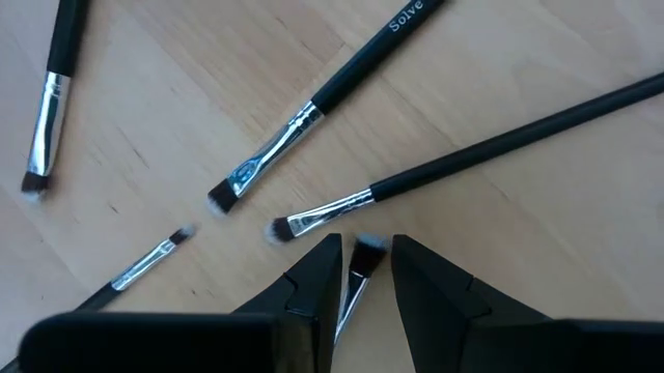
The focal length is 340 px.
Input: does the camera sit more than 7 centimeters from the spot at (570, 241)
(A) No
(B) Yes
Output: (B)
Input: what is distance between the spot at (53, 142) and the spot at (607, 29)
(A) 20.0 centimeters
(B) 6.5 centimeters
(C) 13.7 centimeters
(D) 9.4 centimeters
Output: (A)
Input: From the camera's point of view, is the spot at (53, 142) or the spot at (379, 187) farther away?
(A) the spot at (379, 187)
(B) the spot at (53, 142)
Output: (B)
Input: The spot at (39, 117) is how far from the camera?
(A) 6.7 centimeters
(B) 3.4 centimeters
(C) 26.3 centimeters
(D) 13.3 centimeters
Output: (D)
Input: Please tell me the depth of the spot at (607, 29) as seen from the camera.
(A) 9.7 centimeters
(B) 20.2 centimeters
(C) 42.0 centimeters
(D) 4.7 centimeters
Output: (A)
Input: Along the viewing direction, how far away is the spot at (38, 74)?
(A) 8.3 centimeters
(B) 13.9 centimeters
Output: (B)
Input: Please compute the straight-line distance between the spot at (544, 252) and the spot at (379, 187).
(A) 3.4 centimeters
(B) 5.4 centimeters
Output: (B)
